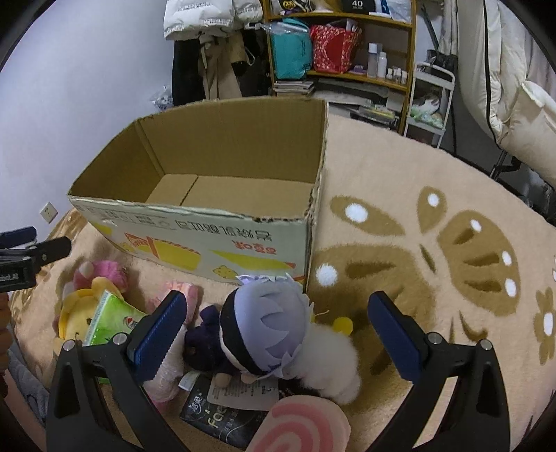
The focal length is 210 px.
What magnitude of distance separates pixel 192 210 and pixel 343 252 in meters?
0.151

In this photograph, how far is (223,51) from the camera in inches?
30.52

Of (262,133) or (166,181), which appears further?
(166,181)

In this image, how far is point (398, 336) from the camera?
0.230 ft

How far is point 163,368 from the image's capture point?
0.121 meters

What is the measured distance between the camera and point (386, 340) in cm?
7.9

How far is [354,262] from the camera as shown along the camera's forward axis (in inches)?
7.63

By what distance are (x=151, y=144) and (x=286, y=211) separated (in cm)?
21.3

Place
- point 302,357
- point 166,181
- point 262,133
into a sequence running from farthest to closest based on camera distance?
point 166,181 > point 262,133 > point 302,357

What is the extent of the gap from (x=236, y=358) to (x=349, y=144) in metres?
0.344

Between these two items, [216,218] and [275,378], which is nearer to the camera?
[216,218]

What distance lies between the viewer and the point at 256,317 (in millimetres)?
117

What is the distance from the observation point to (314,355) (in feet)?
0.384

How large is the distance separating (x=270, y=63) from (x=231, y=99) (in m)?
0.965

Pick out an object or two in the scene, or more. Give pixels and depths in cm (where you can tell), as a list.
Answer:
- lavender-haired doll (264, 334): 11.2 cm
- white fluffy plush (334, 362): 11.4 cm
- box (209, 240): 12.4 cm
- green tissue pack (108, 320): 12.1 cm
- pink swirl cushion (302, 428)
- yellow toy (75, 320)

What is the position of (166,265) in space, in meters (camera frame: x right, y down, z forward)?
(-0.115, 0.036, 0.201)

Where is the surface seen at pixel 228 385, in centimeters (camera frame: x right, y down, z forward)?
(-3.6, 11.3, 12.3)

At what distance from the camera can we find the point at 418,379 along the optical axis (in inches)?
1.87
